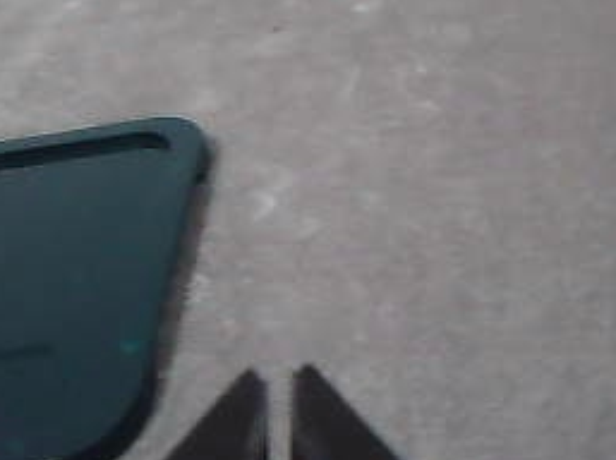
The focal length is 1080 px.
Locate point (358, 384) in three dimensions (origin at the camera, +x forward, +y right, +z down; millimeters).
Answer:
(286, 13, 40)

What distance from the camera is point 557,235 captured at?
316 mm

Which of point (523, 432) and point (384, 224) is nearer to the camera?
point (523, 432)

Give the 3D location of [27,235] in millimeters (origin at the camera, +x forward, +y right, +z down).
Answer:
(365, -95, 2)

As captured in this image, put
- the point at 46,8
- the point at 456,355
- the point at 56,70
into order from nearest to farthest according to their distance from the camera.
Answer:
the point at 456,355 < the point at 56,70 < the point at 46,8

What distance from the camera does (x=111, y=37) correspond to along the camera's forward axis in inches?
18.85

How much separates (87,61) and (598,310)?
265 millimetres

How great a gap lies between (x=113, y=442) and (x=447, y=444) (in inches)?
3.35

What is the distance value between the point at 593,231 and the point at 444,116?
81 mm

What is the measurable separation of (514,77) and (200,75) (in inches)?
5.04

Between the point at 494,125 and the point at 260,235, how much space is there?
3.53 inches

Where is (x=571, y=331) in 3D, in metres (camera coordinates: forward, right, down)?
(0.286, 0.068, 0.026)

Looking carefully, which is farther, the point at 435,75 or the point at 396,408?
the point at 435,75

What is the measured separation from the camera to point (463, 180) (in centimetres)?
34.5

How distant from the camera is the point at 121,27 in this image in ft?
1.595

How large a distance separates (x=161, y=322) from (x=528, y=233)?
11.1 centimetres

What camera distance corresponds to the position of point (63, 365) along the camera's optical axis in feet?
1.013

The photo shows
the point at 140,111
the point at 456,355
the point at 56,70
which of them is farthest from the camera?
the point at 56,70

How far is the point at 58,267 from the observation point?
0.347 meters

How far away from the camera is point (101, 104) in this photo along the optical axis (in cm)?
43.2

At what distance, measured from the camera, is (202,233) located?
1.152ft

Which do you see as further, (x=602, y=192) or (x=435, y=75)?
(x=435, y=75)

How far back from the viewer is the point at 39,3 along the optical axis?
0.525 metres
